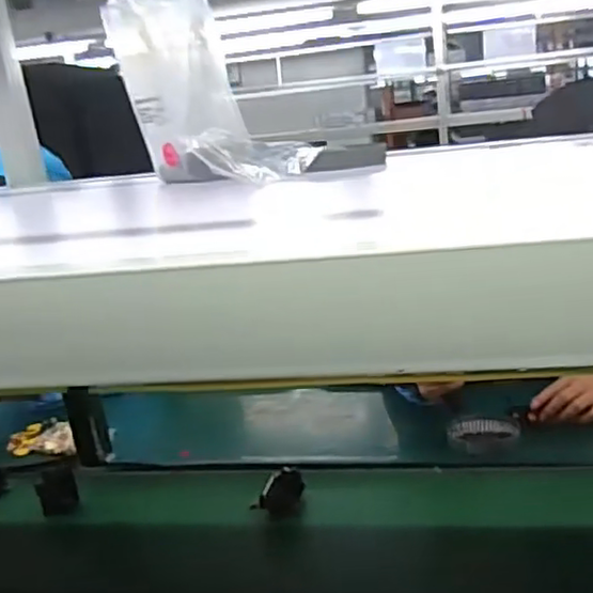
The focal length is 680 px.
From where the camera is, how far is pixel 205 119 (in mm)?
770

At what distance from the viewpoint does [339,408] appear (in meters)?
1.215

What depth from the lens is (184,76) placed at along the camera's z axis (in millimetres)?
726

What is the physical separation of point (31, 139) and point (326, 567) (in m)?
0.720

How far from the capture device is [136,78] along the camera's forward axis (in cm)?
75.3

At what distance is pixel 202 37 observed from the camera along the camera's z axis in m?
0.737

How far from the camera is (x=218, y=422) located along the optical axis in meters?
1.326

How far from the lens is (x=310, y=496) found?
957 millimetres

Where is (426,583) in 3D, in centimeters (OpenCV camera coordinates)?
(17.5, 37.9, 85.5)

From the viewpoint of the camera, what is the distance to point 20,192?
40.22 inches

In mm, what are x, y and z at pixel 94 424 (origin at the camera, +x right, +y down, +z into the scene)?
(-310, 207, 1095)

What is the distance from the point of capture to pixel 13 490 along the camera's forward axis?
1098 mm

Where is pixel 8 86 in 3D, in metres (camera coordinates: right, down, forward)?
(-0.379, -0.276, 0.987)
